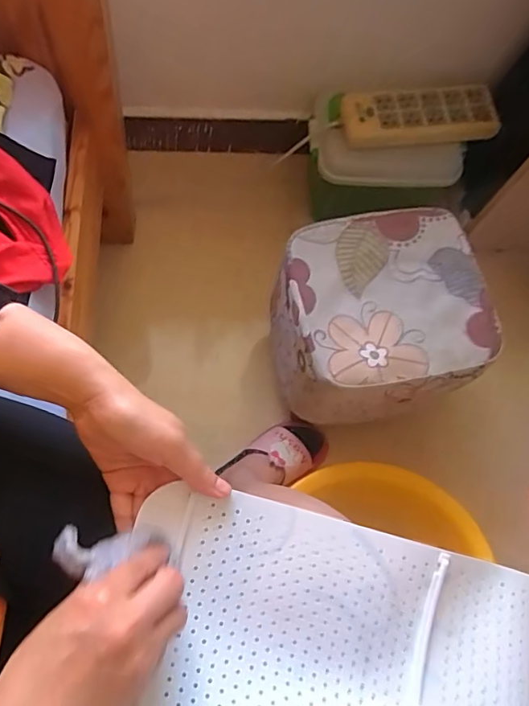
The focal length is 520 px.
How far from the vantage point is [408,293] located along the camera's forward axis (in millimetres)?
783

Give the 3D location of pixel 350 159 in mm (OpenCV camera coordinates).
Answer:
(139, -330, 1001)

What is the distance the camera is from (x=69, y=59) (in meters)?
0.688

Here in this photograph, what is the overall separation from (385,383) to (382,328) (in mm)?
78

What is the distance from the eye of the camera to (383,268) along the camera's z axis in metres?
0.789

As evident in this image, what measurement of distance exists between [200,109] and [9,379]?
86.0cm

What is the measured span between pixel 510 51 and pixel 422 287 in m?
0.687

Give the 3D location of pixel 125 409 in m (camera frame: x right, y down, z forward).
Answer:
(-0.100, 0.042, 0.351)

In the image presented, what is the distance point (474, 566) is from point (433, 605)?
0.160ft

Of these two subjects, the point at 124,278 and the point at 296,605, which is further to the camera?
the point at 124,278

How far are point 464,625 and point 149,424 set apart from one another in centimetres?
30.4

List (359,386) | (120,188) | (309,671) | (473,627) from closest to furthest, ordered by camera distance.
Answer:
(309,671), (473,627), (359,386), (120,188)

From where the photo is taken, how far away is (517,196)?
1.109m

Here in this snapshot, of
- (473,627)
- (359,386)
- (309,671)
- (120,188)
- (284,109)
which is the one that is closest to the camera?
(309,671)

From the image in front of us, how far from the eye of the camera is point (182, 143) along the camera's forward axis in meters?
1.125

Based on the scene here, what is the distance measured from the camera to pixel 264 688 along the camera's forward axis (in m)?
0.361

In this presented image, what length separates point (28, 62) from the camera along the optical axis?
2.187 feet

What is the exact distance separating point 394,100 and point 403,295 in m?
0.421

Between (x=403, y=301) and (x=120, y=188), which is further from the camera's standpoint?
(x=120, y=188)

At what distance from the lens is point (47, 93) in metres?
0.684

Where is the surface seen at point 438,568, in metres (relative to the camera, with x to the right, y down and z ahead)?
(0.136, 0.177, 0.425)

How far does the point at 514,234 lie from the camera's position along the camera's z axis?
115.5 centimetres

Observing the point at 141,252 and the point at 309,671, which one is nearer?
the point at 309,671
